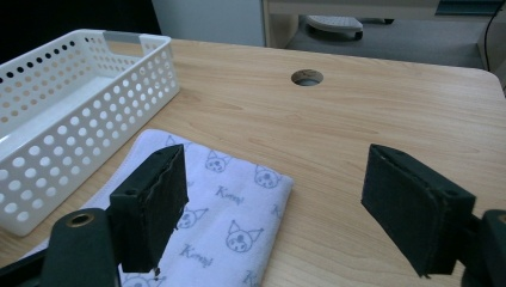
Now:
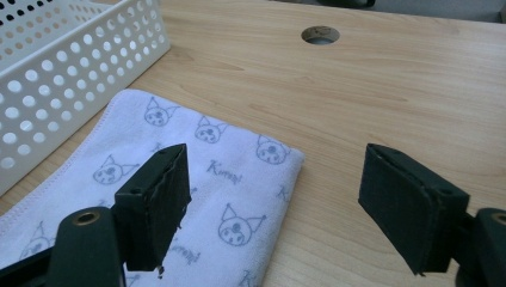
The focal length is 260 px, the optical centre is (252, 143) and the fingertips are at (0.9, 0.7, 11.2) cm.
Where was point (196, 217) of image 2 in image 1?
[208, 231]
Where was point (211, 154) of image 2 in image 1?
[219, 181]
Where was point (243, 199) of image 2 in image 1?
[245, 216]
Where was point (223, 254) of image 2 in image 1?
[230, 259]
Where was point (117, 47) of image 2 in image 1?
[138, 92]
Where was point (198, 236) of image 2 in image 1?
[211, 246]
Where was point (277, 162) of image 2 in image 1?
[271, 186]
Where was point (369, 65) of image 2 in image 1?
[347, 103]
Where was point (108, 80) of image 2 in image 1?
[129, 121]
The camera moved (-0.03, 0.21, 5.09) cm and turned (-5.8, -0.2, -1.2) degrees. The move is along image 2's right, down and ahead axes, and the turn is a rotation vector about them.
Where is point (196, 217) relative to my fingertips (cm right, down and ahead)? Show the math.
In image 1: (208, 231)
Lens distortion: small
Without the rotation = (208, 231) rotated by (5.8, 0.2, 1.2) degrees = (209, 202)
Disparity in y = 202 − 217 = -15 px
Pixels from centre = 202 − 143 = 59 px
Depth = (focal length × move down − pixels from centre × move ahead) ÷ disparity = (260 × 0.21 − 59 × 5.09) ÷ (-15) = (54.6 − 300.31) ÷ (-15) = -245.71 ÷ (-15) = 16.4 cm
Right of the camera = (x − centre x) × depth ÷ focal length = (196 − 252) × 16.4 ÷ 260 = -3.5 cm
Down from the camera = (y − centre y) × depth ÷ focal length = (217 − 143) × 16.4 ÷ 260 = 4.7 cm
Offset = (right, down, depth) − fingertips = (-3.5, 4.7, 16.4) − (0.9, 0.7, 11.2) = (-4.4, 4.0, 5.2) cm
If I closed now, would that point be between the fingertips? no
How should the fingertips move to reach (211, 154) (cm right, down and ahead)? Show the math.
In image 1: (219, 181)
Lens distortion: small
Without the rotation = (219, 181) rotated by (5.8, 0.2, 1.2) degrees = (220, 154)
Disparity in x = 220 − 211 = 9 px, too small to triangulate
Estimated depth ≈ 19.0 cm
Right of the camera = (x − centre x) × depth ÷ focal length = (211 − 252) × 19.0 ÷ 260 = -3.0 cm
Down from the camera = (y − centre y) × depth ÷ focal length = (154 − 143) × 19.0 ÷ 260 = 0.8 cm
Offset = (right, down, depth) − fingertips = (-3.0, 0.8, 19.0) − (0.9, 0.7, 11.2) = (-3.9, 0.1, 7.8) cm
If I closed now, would that point be between the fingertips? no
